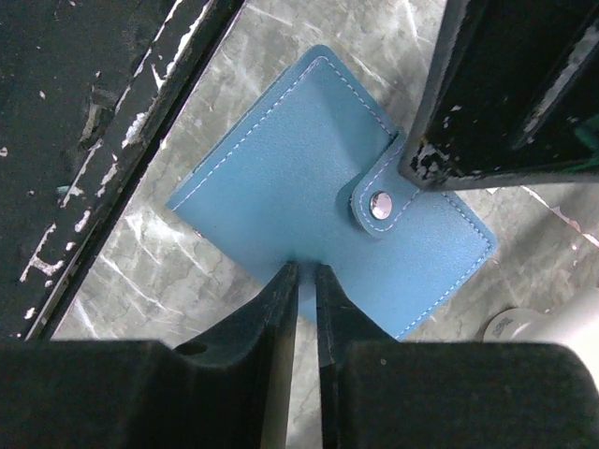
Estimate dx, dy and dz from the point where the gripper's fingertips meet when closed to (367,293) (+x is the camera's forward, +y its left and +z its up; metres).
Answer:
(0.004, -0.024, -0.008)

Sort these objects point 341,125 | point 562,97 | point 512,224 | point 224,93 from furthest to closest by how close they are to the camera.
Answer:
1. point 512,224
2. point 224,93
3. point 341,125
4. point 562,97

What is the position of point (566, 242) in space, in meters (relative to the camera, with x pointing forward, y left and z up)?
(0.199, -0.136, -0.009)

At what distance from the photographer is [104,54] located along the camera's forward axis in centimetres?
14.3

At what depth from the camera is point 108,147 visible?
15.1 centimetres

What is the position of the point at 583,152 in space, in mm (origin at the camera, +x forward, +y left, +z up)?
(82, -60, 15)

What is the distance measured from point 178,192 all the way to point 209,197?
10 mm

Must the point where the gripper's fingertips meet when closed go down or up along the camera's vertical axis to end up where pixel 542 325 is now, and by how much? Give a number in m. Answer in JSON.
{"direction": "down", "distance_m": 0.024}

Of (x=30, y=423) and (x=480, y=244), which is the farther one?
(x=480, y=244)

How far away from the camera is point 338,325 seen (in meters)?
0.087

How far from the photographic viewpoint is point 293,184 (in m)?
0.135

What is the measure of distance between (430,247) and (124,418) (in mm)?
137

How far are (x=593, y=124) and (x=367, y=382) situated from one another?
7.7 centimetres

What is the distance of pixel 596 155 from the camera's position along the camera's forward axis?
0.263 feet

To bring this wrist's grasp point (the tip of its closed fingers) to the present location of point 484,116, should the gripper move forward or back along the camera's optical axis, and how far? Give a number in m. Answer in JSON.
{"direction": "back", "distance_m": 0.058}

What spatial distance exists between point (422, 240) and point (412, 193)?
0.065 ft

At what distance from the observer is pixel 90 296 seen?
0.166 m

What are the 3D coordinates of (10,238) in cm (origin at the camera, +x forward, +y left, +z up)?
(15.4, 10.6, -0.5)

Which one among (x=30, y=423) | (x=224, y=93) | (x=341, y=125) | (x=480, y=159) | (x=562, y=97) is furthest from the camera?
(x=224, y=93)

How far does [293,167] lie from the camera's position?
13.4cm

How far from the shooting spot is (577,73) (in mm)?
73

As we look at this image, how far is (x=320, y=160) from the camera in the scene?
0.440 ft

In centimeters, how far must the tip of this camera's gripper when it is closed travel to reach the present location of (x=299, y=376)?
6.9

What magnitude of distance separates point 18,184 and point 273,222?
3.67 inches

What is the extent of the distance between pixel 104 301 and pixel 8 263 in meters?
0.036

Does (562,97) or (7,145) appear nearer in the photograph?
(562,97)

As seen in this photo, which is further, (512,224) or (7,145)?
(512,224)
